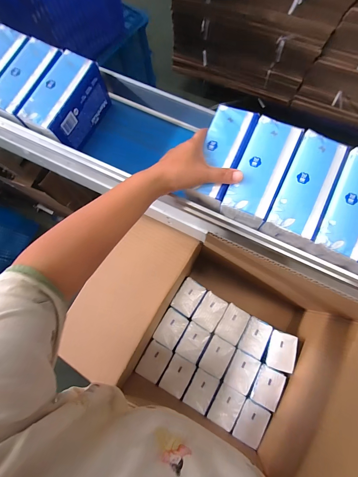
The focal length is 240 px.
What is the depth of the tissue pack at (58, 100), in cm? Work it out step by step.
Endpoints: (94, 62), (44, 135)
True span ≈ 15.7 cm
Apparent span = √((94 - 44)² + (135 - 62)²) = 88 px
Distance from the camera = focal length × true span / apparent span = 240 × 15.7 / 88 = 42.8 cm
